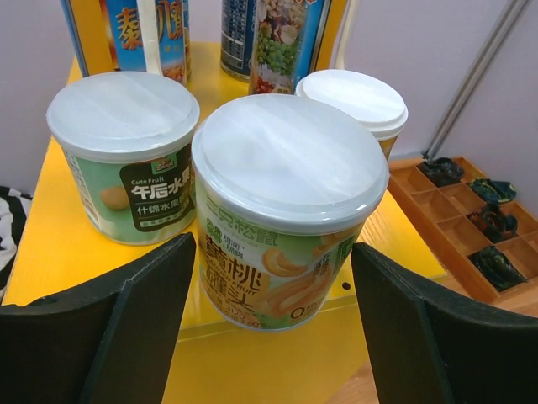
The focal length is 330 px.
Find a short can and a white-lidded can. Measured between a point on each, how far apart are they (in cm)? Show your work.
Short can: pixel (292, 174), depth ≈ 11.1 cm
White-lidded can: pixel (366, 98), depth ≈ 18.4 cm
Gap across the image ≈ 6.8 cm
Depth gap = 18.4 − 11.1 = 7.3 cm
Distance = √(gap across the image² + depth gap²) = √(6.8² + 7.3²) = 10.0 cm
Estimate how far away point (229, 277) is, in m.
0.129
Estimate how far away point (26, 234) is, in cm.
17.8
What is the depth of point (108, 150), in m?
0.134
